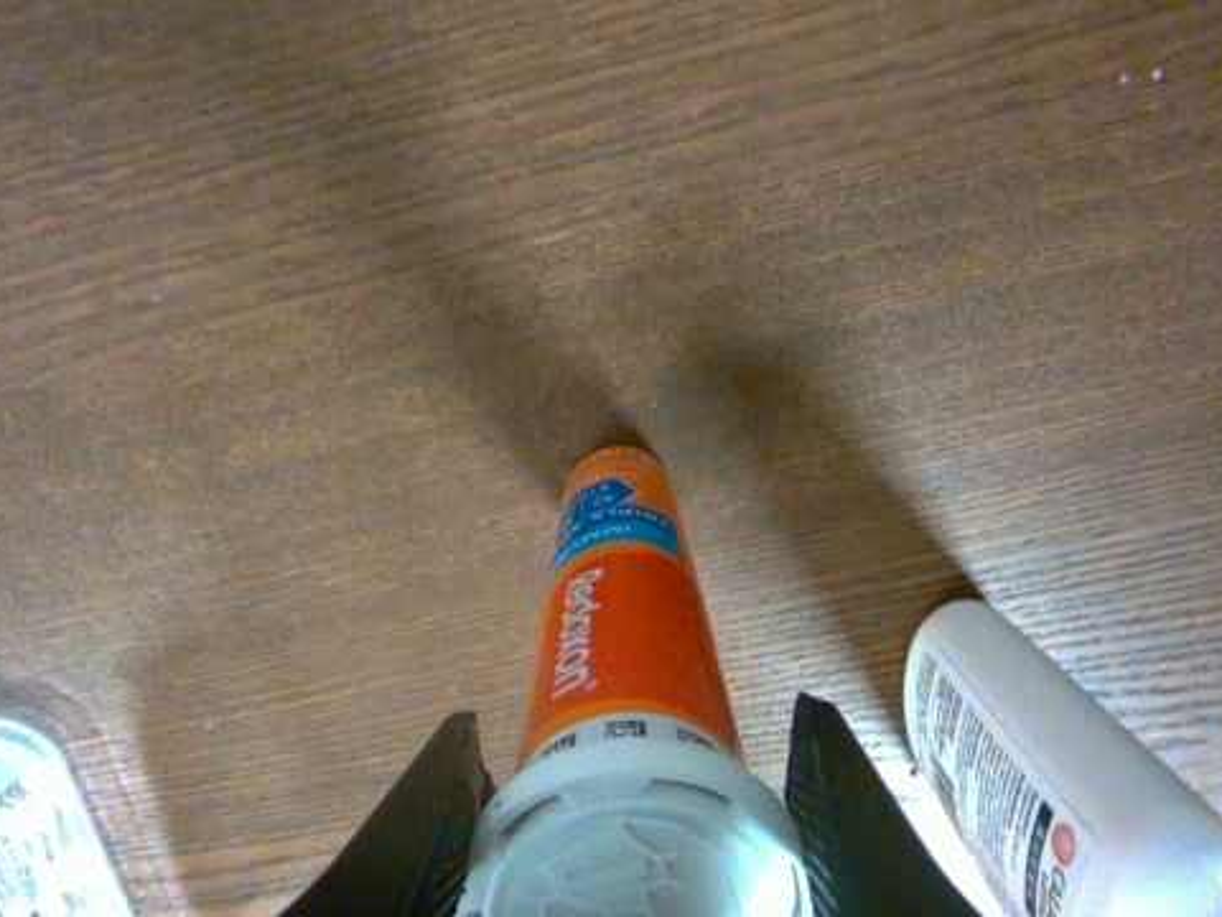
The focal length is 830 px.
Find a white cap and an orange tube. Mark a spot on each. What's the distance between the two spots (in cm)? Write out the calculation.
White cap: pixel (632, 829), depth ≈ 7.3 cm
Orange tube: pixel (627, 640), depth ≈ 10.1 cm
Gap in the image plane ≈ 1.1 cm
Depth gap = 10.1 - 7.3 = 2.8 cm
Total distance = √(gap in the image plane² + depth gap²) = √(1.1² + 2.8²) = 3.0 cm
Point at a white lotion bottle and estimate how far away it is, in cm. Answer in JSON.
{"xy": [1095, 839], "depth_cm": 13.1}
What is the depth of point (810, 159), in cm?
18.7
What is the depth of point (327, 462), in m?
0.207
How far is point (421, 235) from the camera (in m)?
0.194
